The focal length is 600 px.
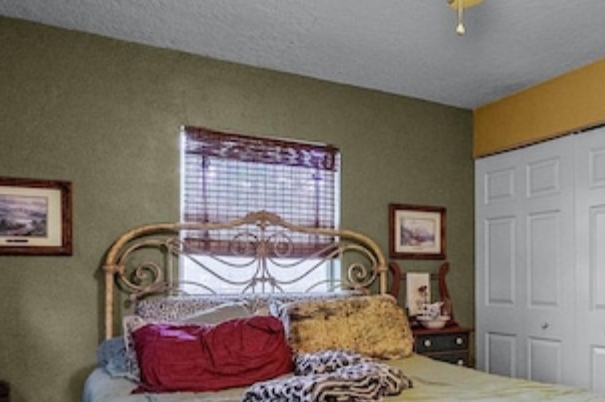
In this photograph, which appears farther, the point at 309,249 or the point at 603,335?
the point at 309,249

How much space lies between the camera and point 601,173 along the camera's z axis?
328 centimetres

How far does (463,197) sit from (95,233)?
2.44 metres

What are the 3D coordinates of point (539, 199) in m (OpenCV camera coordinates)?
(1.55, -0.02, 3.76)

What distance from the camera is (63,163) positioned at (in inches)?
136

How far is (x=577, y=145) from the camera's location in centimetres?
348

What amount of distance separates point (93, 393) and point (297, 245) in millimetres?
1472

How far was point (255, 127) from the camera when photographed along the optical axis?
3863 mm

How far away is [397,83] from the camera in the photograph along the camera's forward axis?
4040mm

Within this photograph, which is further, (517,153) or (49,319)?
(517,153)

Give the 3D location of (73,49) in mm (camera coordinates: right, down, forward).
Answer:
(-1122, -750, 3533)

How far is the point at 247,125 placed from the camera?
151 inches

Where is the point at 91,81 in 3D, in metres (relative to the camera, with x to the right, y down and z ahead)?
(-1.05, -0.60, 3.54)

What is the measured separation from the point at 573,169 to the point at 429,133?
114 cm

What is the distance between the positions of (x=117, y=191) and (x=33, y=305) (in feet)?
2.33

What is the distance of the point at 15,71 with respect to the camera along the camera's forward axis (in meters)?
3.42

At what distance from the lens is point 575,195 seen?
11.4 feet

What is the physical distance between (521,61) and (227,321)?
7.27 feet

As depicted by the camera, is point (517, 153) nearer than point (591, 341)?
No

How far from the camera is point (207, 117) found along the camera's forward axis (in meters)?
3.76

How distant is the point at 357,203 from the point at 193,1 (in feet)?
5.20
